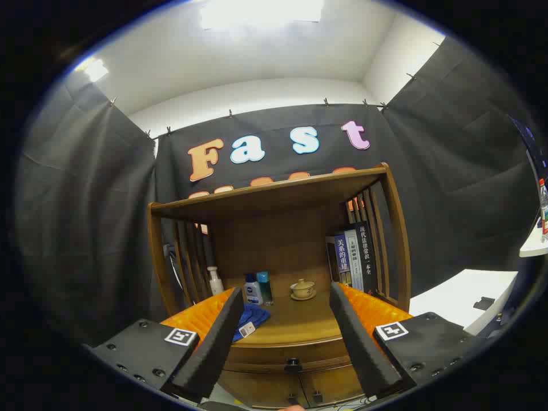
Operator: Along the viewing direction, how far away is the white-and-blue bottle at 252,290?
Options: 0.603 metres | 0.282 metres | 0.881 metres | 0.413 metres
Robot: 0.603 metres
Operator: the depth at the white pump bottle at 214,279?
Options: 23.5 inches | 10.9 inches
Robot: 23.5 inches
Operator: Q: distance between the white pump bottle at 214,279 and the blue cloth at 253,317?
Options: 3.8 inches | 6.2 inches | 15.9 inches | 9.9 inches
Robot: 9.9 inches
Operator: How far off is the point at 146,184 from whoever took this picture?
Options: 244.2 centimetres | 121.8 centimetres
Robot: 121.8 centimetres
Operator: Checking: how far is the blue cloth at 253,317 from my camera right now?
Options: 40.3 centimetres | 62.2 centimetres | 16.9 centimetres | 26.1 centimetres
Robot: 40.3 centimetres
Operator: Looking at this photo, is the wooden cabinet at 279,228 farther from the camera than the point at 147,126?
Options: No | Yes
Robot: No
